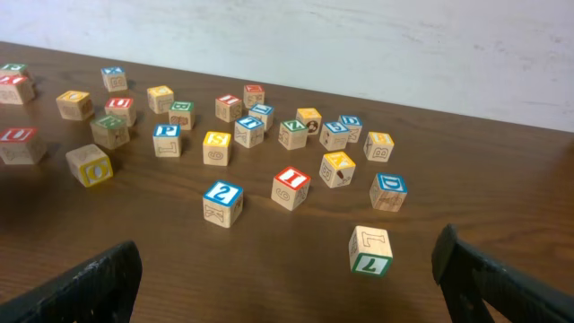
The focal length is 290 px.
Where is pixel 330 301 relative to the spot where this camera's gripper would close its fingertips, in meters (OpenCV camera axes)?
(0.038, 0.082, 0.146)

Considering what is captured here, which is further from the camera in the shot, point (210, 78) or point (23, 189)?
point (210, 78)

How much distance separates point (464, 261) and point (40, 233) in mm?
320

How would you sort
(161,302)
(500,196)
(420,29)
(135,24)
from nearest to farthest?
(161,302) < (500,196) < (420,29) < (135,24)

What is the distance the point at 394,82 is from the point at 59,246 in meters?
0.568

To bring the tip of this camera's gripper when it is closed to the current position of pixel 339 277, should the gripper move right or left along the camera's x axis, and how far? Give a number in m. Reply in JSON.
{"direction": "right", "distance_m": 0.049}

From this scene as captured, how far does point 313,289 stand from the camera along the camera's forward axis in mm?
247

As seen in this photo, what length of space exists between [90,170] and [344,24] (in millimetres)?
458

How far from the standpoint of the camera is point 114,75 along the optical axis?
0.475m

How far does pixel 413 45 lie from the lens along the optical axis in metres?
0.527

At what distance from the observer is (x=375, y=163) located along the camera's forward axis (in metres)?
0.411

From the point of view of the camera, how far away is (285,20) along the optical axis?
20.73 inches

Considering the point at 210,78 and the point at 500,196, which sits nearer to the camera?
the point at 500,196

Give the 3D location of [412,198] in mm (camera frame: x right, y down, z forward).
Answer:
(158, 48, 360)

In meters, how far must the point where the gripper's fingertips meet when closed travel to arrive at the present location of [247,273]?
0.171

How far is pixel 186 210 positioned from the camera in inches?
11.74

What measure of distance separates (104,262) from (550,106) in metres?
0.762

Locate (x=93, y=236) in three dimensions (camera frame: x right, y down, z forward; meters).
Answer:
(-0.172, 0.069, 0.260)

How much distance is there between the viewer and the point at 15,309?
2.37 inches

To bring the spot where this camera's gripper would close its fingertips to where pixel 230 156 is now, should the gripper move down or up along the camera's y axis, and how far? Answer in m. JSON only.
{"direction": "up", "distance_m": 0.040}

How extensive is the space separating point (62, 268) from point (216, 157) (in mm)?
181

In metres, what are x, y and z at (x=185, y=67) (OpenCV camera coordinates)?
(-0.203, -0.190, 0.595)

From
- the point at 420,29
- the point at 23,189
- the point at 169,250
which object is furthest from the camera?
the point at 420,29

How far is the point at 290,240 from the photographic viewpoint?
0.933 feet

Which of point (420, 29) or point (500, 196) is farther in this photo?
point (420, 29)

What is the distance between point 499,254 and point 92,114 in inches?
21.55

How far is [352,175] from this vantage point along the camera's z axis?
1.257ft
